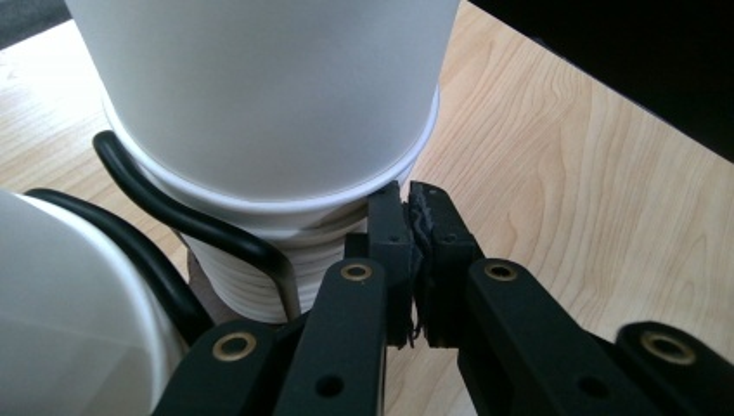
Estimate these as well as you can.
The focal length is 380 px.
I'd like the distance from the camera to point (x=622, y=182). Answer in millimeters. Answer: Approximately 300 millimeters.
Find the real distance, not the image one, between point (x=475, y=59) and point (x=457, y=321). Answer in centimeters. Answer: Close to 31.3 centimeters.
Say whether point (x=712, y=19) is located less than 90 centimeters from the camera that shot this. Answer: Yep
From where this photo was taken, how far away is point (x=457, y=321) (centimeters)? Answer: It's roughly 8.2 centimeters from the lens.
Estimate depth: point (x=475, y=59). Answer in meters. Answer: Somewhere near 0.340 meters.
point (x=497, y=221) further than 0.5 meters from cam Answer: Nope
